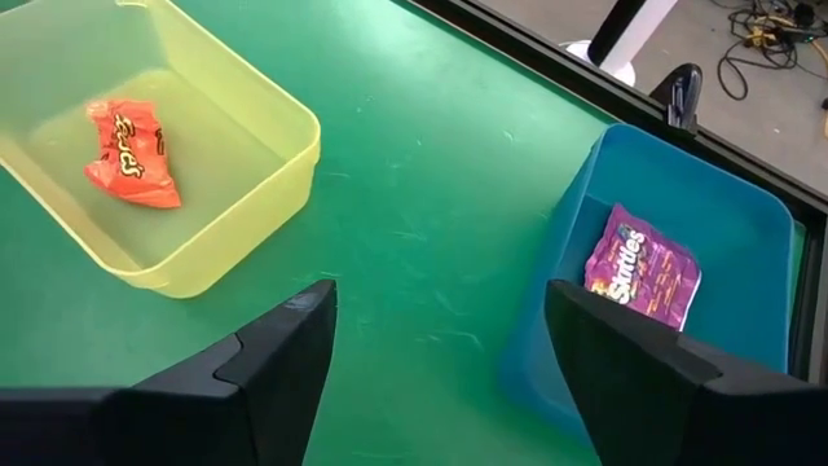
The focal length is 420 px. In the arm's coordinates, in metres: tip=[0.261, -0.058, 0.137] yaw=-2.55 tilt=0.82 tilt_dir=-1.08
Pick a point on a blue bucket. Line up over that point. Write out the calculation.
Blue bucket: at (725, 221)
Where the gripper would land: (403, 377)
Offset right in the image ≈ 0.216 m
Offset up in the image ≈ 0.101 m
Image right, in the arm's axes = (cos(yaw), sin(yaw)) = (cos(-2.55), sin(-2.55)) = (-0.830, -0.558)
Image up, in the arm's axes = (-sin(yaw), cos(yaw)) = (0.558, -0.830)
Move = offset right · image right + offset up · image up = 0.216 · (-0.830, -0.558) + 0.101 · (0.558, -0.830) = (-0.123, -0.204) m
Goal = tip + move = (0.261, -0.058) + (-0.123, -0.204) = (0.138, -0.262) m
Length of the move = √((-0.123)² + (-0.204)²) = 0.238 m
Lined up to begin with (within 0.02 m)? 0.238 ≥ 0.02, so no
